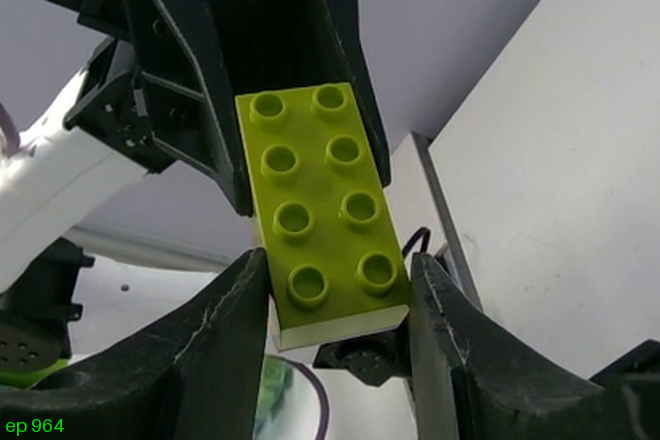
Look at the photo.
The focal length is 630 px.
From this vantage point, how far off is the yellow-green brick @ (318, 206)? ~5.9 in
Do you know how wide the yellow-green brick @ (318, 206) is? ~1.2 in
